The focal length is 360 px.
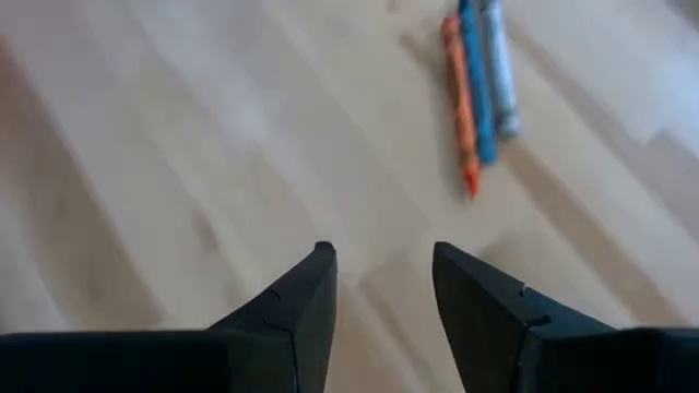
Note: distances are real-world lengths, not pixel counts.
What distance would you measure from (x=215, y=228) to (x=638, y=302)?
0.200 metres

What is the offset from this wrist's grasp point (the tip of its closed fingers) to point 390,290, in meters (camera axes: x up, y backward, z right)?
(-0.026, -0.056, 0.005)

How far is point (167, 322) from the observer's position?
17.3 cm

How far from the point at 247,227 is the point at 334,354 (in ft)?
0.243

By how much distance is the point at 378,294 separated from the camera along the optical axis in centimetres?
16.6

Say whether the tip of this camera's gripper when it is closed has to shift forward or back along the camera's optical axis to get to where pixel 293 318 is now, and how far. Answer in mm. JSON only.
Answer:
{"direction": "back", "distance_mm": 49}

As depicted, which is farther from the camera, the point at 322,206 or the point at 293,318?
the point at 322,206

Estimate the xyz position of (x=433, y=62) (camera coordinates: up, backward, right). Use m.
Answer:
(0.069, -0.182, 0.040)

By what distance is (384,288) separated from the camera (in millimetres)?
166

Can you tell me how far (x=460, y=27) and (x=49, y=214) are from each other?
0.238 m

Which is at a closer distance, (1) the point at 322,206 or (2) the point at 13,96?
(1) the point at 322,206

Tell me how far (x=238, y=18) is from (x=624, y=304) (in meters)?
0.241

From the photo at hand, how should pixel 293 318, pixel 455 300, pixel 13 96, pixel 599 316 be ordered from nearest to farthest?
pixel 293 318
pixel 455 300
pixel 599 316
pixel 13 96

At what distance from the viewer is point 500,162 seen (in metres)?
0.170

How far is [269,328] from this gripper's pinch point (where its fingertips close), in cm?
5.8

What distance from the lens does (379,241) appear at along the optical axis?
0.557 ft

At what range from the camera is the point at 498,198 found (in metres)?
0.168

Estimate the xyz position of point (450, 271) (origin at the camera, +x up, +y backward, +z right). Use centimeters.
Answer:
(-1.9, -8.9, 2.4)

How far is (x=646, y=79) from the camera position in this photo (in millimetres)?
170

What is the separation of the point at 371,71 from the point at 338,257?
97mm

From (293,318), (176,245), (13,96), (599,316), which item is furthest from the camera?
(13,96)

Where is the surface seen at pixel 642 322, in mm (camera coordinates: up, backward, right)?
(-56, -153, 126)

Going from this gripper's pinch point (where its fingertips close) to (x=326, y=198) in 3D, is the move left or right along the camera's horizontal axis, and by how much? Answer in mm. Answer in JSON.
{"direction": "left", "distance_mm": 26}

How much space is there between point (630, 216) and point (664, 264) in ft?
0.081

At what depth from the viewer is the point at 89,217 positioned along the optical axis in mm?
186

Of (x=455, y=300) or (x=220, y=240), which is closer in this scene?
(x=455, y=300)

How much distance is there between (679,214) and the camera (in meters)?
0.159
